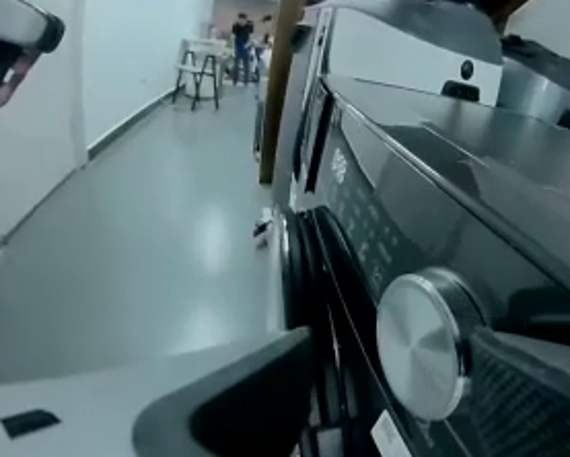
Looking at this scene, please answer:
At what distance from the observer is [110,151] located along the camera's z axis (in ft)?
7.475

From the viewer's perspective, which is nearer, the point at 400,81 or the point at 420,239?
the point at 420,239

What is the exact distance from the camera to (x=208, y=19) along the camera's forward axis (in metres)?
3.895

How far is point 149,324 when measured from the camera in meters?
1.108

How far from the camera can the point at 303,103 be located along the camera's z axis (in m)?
0.923

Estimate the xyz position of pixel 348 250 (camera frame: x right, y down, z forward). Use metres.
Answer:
(0.047, 0.017, 0.232)

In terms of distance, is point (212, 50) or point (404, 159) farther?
point (212, 50)

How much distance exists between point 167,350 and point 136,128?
7.607 feet

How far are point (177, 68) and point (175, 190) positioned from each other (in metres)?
2.425

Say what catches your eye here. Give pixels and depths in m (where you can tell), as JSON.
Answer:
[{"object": "dial", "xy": [433, 346], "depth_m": 0.106}, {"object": "washing machine", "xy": [560, 200]}]

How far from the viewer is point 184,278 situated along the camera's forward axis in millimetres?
1306

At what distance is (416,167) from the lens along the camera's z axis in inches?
4.91

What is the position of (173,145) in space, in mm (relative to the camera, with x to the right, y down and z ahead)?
(-900, -629, 2501)

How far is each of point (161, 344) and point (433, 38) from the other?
3.921 feet

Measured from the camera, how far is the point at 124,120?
2.609 m

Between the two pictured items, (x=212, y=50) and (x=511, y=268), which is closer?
(x=511, y=268)

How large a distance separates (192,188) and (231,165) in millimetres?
421

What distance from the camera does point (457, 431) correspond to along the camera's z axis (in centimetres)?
11.3
